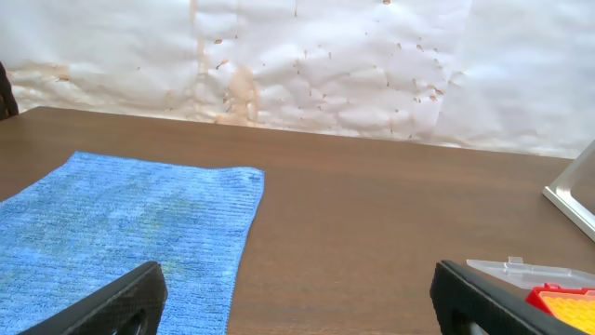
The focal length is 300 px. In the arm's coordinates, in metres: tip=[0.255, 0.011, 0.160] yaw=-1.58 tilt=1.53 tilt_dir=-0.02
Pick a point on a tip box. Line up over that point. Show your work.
Tip box: pixel (562, 300)
Going straight down, the gripper lands: below the picture
Error right in the picture ≈ 0.218 m
Error up in the picture ≈ 0.102 m
Picture right, in the arm's axes = (cos(yaw), sin(yaw)) = (cos(-1.58), sin(-1.58)) = (-0.009, -1.000)
Picture up, in the arm's axes = (-sin(yaw), cos(yaw)) = (1.000, -0.009)
Move = error right × picture right + error up × picture up = 0.218 × (-0.009, -1.000) + 0.102 × (1.000, -0.009) = (0.100, -0.219) m
New position = tip + move = (0.255, 0.011) + (0.100, -0.219) = (0.355, -0.208) m
Length of the move = √(0.100² + (-0.219)²) = 0.241 m
Already lined up (within 0.02 m)? 0.241 ≥ 0.02, so no
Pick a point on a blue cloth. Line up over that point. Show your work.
Blue cloth: pixel (122, 232)
Going straight down, the gripper lands: below the picture
Error right in the picture ≈ -0.186 m
Error up in the picture ≈ 0.178 m
Picture right, in the arm's axes = (cos(yaw), sin(yaw)) = (cos(-1.58), sin(-1.58)) = (-0.009, -1.000)
Picture up, in the arm's axes = (-sin(yaw), cos(yaw)) = (1.000, -0.009)
Move = error right × picture right + error up × picture up = -0.186 × (-0.009, -1.000) + 0.178 × (1.000, -0.009) = (0.180, 0.184) m
New position = tip + move = (0.255, 0.011) + (0.180, 0.184) = (0.435, 0.195) m
Length of the move = √(0.180² + 0.184²) = 0.257 m
Already lined up (within 0.02 m)? 0.257 ≥ 0.02, so no
